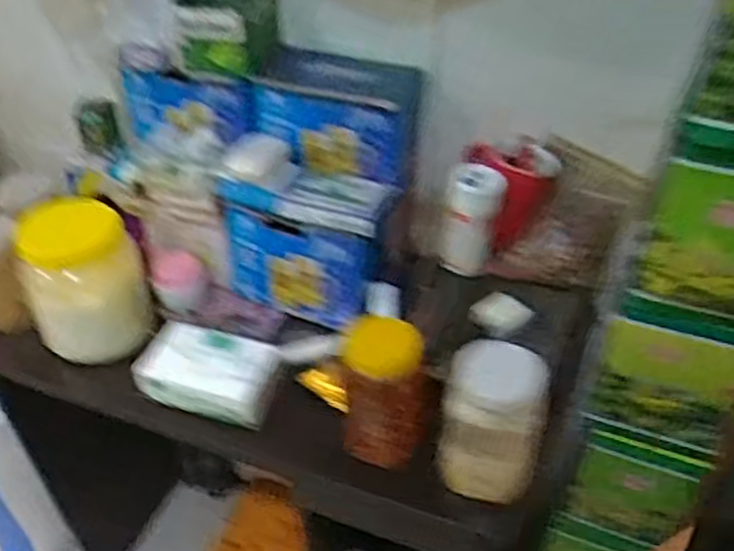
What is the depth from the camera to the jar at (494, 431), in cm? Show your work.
Edges: (504, 340), (478, 500)
Real size parallel to the image plane ≈ 15.8 cm
Size in the image = sqrt((504 - 478)^2 + (500 - 340)^2) = 162 px
Focal length ≈ 770 px
Depth = focal length * real size / size in the image = 770 * 15.8 / 162 = 75.1 cm
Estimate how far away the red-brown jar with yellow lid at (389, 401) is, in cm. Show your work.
Edges: (381, 316), (389, 470)
Real size parallel to the image plane ≈ 16.0 cm
Size in the image = sqrt((389 - 381)^2 + (470 - 316)^2) = 154 px
Depth = focal length * real size / size in the image = 770 * 16.0 / 154 = 80.0 cm
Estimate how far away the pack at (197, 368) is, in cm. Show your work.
Edges: (136, 359), (271, 397)
Real size parallel to the image plane ≈ 16.7 cm
Size in the image = sqrt((271 - 136)^2 + (397 - 359)^2) = 140 px
Depth = focal length * real size / size in the image = 770 * 16.7 / 140 = 91.8 cm
